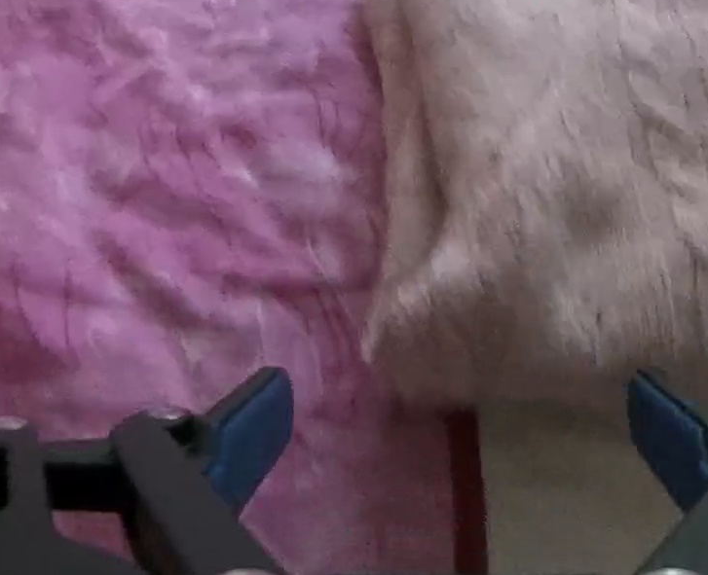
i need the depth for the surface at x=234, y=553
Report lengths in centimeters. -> 7.2
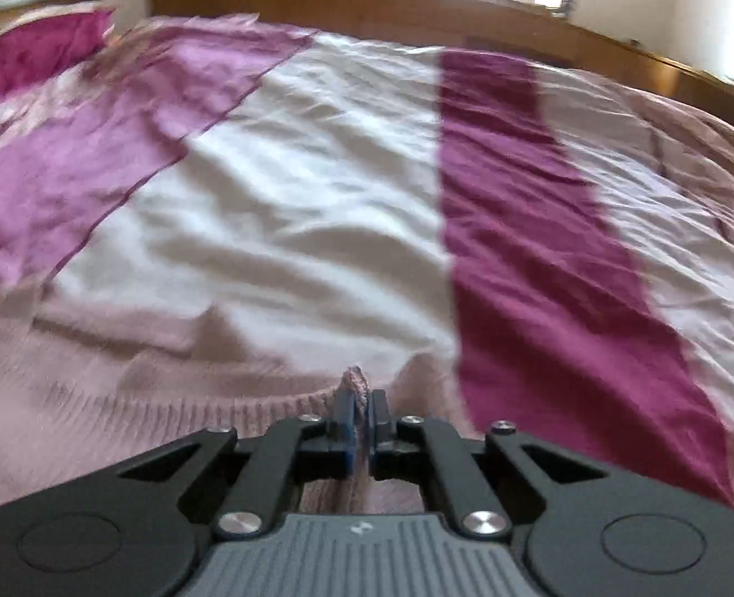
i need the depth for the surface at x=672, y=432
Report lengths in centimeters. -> 17.4
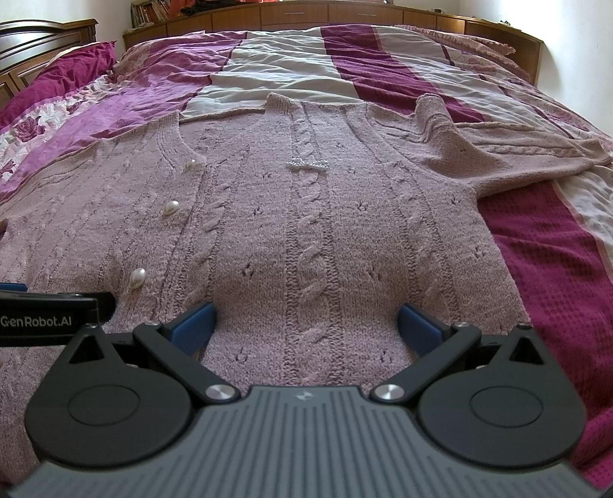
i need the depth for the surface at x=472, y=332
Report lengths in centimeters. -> 7.7
